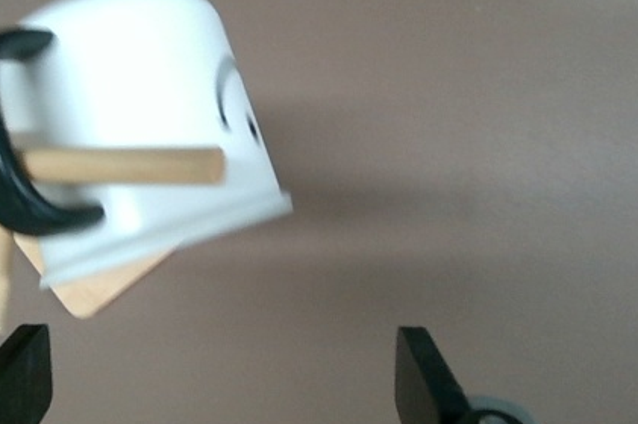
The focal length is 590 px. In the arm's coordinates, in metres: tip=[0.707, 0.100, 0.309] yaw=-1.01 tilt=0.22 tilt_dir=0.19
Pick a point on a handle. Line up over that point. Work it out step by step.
Handle: at (2, 187)
Going straight down, the gripper lands at: (218, 257)
Gap right in the image ≈ -0.057 m
Gap up in the image ≈ 0.049 m
Image right, in the arm's axes = (cos(yaw), sin(yaw)) = (cos(-1.01), sin(-1.01)) = (0.532, -0.847)
Image up, in the arm's axes = (-sin(yaw), cos(yaw)) = (0.847, 0.532)
Move = gap right × image right + gap up × image up = -0.057 × (0.532, -0.847) + 0.049 × (0.847, 0.532) = (0.011, 0.074) m
New position = tip + move = (0.707, 0.100) + (0.011, 0.074) = (0.718, 0.174) m
Length of the move = √(0.011² + 0.074²) = 0.075 m
Lined up before the move (within 0.02 m)? 0.075 ≥ 0.02, so no
